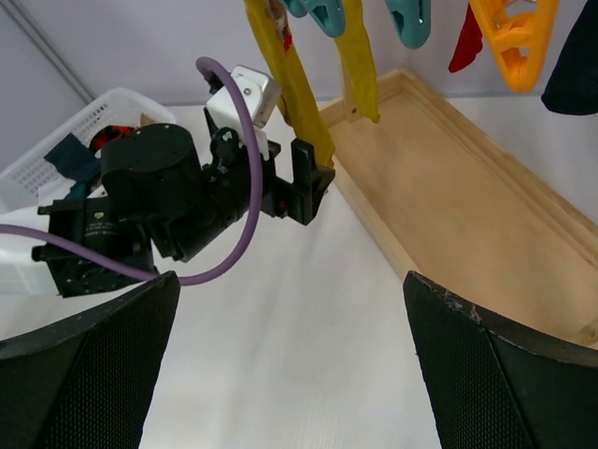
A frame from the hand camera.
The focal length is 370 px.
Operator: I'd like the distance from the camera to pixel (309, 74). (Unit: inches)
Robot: ~30.7 inches
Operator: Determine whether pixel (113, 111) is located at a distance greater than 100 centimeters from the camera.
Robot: no
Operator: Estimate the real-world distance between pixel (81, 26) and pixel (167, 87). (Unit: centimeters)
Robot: ~21.3 centimeters
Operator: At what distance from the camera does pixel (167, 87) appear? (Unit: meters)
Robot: ~0.912 meters
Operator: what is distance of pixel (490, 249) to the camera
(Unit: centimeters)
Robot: ~52.2 centimeters
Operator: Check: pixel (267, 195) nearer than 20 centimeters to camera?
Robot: no
